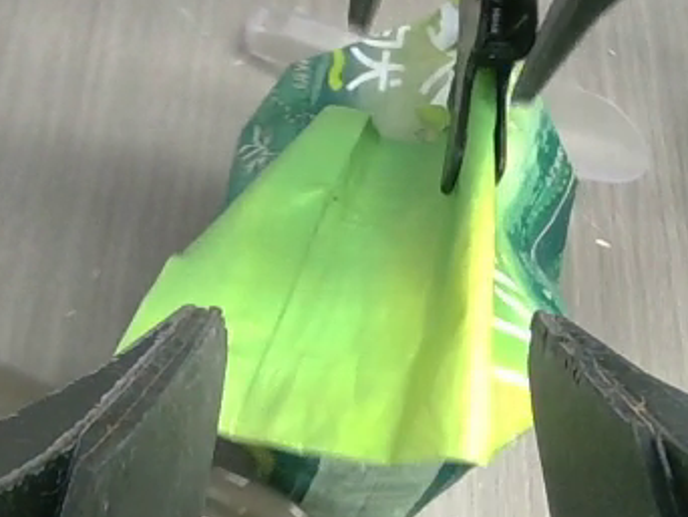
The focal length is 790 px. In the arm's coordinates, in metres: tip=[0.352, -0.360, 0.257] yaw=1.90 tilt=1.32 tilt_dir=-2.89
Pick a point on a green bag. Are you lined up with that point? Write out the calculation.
Green bag: at (379, 296)
Spot straight below the gripper: (310, 401)
Gap right in the picture ≈ 0.020 m
Gap up in the picture ≈ 0.033 m
Picture right, in the arm's axes = (cos(yaw), sin(yaw)) = (cos(1.90), sin(1.90)) = (-0.323, 0.946)
Picture up, in the arm's axes = (-sin(yaw), cos(yaw)) = (-0.946, -0.323)
Move = gap right × picture right + gap up × picture up = 0.020 × (-0.323, 0.946) + 0.033 × (-0.946, -0.323) = (-0.038, 0.008) m
New position = tip + move = (0.352, -0.360) + (-0.038, 0.008) = (0.314, -0.352) m
Length of the move = √((-0.038)² + 0.008²) = 0.039 m
Lined up (within 0.02 m)? 0.039 ≥ 0.02, so no
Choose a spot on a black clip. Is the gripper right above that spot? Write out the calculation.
Black clip: at (495, 13)
Spot straight below the gripper: (310, 401)
Gap right in the picture ≈ 0.051 m
Gap up in the picture ≈ 0.120 m
Picture right, in the arm's axes = (cos(yaw), sin(yaw)) = (cos(1.90), sin(1.90)) = (-0.323, 0.946)
Picture up, in the arm's axes = (-sin(yaw), cos(yaw)) = (-0.946, -0.323)
Move = gap right × picture right + gap up × picture up = 0.051 × (-0.323, 0.946) + 0.120 × (-0.946, -0.323) = (-0.130, 0.009) m
New position = tip + move = (0.352, -0.360) + (-0.130, 0.009) = (0.222, -0.351) m
Length of the move = √((-0.130)² + 0.009²) = 0.130 m
Lined up (within 0.02 m)? 0.130 ≥ 0.02, so no
